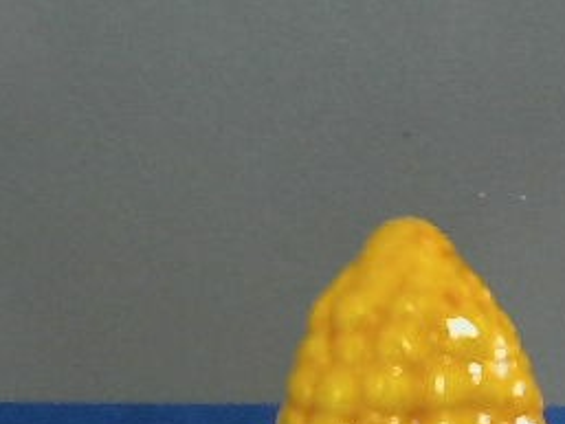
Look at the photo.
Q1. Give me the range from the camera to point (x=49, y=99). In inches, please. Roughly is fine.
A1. about 9 in

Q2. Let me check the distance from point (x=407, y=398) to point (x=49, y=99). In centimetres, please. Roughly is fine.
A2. about 11 cm

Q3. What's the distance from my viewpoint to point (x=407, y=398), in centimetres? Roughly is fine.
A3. about 14 cm

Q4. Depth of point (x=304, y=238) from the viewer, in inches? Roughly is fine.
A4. about 9 in

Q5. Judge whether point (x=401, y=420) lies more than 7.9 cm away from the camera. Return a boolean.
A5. true

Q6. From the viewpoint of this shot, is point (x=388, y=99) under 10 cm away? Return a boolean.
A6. false

